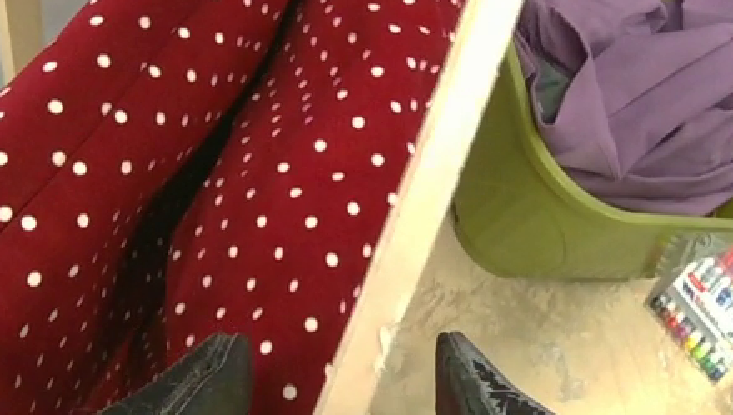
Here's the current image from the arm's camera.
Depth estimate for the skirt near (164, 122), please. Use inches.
Around 6.9in.
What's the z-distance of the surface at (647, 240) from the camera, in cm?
Approximately 52.9cm.
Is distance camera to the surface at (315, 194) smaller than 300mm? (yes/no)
yes
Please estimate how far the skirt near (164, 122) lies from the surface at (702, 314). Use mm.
About 642mm.
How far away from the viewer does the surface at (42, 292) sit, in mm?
The camera is 155mm from the surface at (42, 292).
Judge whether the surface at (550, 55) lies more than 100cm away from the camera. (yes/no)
no
